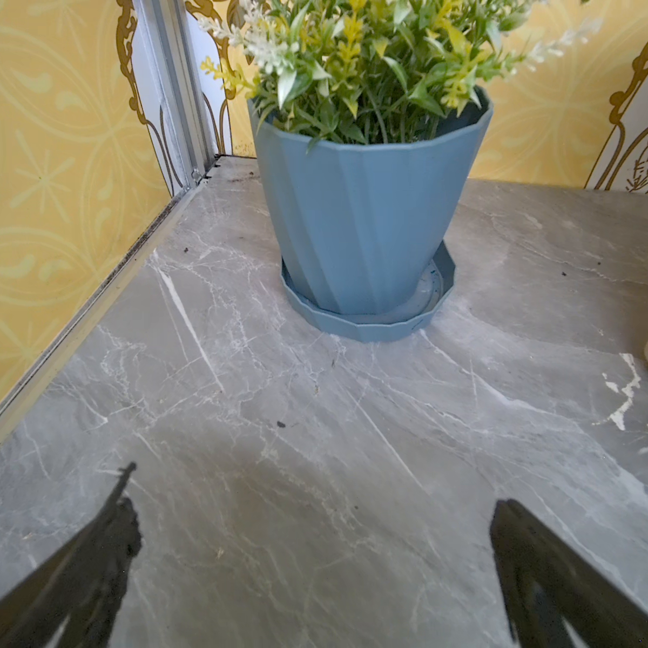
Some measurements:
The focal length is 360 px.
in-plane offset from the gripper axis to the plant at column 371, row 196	3.0 centimeters right; 5.7 centimeters up
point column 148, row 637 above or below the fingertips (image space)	below
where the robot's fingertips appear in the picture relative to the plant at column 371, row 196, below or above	below
